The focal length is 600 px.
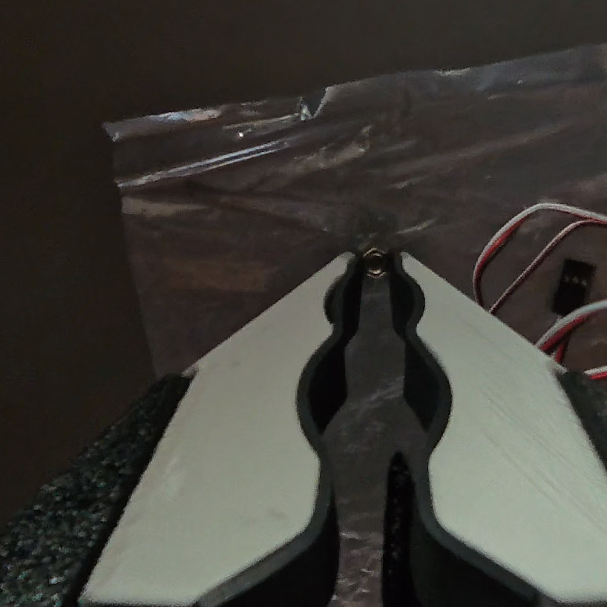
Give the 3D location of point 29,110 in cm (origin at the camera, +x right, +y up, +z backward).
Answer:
(-6.7, 4.8, -16.4)

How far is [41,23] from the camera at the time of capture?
159mm

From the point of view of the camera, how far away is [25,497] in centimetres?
18.8

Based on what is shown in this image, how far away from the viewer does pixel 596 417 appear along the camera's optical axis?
8.1cm

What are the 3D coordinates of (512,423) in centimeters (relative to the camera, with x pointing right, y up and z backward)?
(3.0, -1.7, -8.2)

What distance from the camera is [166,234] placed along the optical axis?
0.164 meters

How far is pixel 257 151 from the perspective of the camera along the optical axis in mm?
155

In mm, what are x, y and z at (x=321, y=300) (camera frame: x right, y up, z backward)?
(4, 0, -113)

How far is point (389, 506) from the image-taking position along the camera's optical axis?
167 millimetres

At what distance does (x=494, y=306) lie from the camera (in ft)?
0.492

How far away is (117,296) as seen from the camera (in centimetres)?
17.0

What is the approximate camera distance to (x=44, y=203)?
6.64 inches
